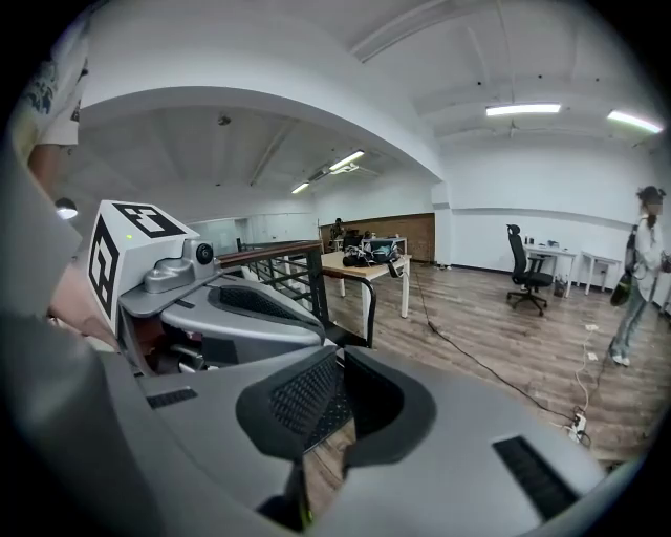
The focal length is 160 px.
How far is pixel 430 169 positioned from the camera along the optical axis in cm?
245.2

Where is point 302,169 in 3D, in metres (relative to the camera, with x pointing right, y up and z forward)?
(-1.169, 3.433, 4.862)

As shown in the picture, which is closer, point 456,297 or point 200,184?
point 456,297

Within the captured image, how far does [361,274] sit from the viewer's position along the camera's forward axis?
1168mm

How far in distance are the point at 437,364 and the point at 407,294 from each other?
820mm

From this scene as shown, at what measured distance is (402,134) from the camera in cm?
173.9

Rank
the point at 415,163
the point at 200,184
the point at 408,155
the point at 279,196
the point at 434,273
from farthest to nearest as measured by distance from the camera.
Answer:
1. the point at 279,196
2. the point at 200,184
3. the point at 434,273
4. the point at 415,163
5. the point at 408,155

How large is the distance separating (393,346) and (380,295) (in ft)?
3.990

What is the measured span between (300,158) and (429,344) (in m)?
5.266

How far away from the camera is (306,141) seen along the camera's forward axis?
3227mm

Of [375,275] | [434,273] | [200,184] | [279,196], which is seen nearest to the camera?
[375,275]

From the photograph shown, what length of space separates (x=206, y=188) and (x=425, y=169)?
667.1 centimetres

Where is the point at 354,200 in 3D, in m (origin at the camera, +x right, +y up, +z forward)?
(0.681, 2.489, 5.491)

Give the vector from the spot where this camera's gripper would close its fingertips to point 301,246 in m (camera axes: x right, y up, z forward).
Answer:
(-0.247, 0.211, 1.018)

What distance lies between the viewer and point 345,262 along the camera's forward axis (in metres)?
1.395

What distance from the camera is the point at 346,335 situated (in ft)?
2.744

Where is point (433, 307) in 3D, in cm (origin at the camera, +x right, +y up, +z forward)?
(130.1, -52.5, 188.6)

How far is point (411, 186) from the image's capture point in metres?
3.865

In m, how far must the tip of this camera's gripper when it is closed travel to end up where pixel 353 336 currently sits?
0.756

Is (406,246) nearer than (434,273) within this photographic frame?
No

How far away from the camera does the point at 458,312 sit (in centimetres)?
167.8

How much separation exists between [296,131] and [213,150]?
2.244 metres

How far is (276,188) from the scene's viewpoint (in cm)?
588.3

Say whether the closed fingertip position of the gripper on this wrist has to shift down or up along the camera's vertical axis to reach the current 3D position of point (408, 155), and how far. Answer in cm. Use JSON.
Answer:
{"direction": "up", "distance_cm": 171.9}

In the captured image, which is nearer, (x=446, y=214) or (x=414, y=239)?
(x=446, y=214)

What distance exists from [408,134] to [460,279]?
2802 millimetres

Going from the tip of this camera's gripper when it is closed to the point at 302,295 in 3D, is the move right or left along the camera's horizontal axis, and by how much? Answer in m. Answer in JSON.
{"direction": "left", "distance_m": 0.256}
